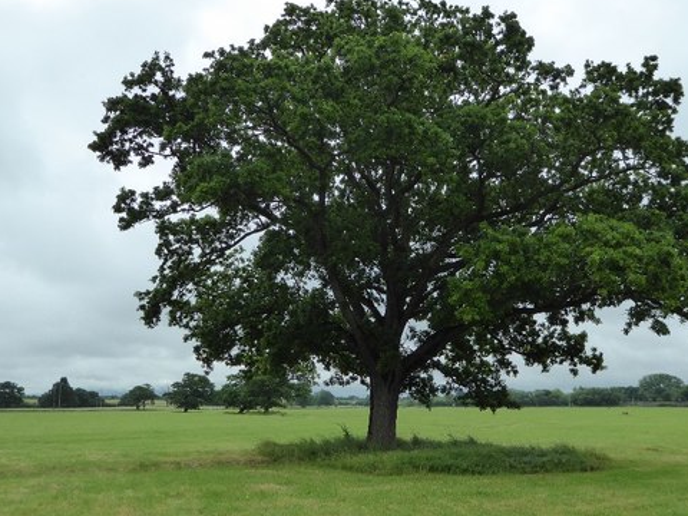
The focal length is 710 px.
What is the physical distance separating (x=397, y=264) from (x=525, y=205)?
17.9 ft

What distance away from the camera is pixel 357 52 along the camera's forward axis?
23.6 metres

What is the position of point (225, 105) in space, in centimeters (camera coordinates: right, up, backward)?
(-402, 521, -2480)

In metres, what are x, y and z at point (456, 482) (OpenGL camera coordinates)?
(3.34, -6.66, -20.63)

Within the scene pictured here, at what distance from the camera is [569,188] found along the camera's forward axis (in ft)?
86.6

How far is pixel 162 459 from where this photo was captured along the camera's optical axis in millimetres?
29433

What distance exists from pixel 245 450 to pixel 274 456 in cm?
640

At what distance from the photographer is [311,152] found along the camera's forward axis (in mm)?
25169

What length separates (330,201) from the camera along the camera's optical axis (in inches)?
1146

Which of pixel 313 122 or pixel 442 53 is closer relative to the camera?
pixel 313 122

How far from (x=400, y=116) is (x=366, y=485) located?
11433mm

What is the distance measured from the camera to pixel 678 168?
25.0m

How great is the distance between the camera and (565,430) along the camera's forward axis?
192ft

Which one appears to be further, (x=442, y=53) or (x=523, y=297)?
(x=442, y=53)

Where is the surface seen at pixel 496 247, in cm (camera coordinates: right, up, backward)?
(467, 33, -2146)

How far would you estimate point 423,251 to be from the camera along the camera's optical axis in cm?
2936

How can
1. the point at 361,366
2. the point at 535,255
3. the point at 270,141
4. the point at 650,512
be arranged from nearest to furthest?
the point at 650,512 → the point at 535,255 → the point at 270,141 → the point at 361,366

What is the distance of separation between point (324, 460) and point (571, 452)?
9177mm

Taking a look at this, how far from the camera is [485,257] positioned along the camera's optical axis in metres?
21.5

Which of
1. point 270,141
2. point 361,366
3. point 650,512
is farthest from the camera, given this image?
point 361,366

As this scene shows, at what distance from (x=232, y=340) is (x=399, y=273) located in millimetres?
8033

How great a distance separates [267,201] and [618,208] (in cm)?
1309
